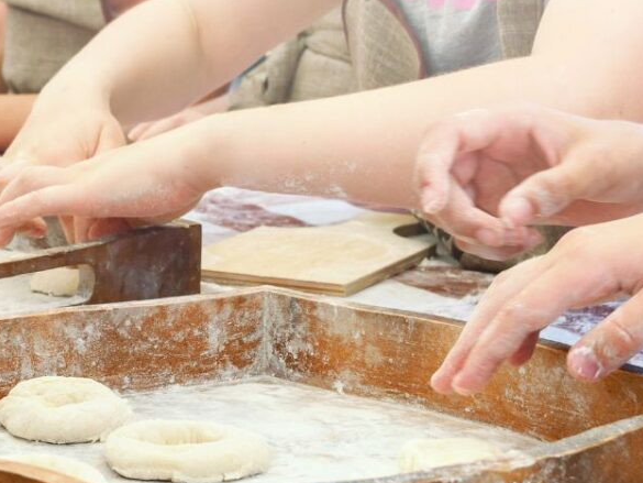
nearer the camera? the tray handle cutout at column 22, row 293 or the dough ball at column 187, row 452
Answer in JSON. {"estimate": "dough ball"}
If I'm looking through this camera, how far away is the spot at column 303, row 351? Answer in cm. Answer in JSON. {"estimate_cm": 125}
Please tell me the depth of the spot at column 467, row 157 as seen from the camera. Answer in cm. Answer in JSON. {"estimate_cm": 120}
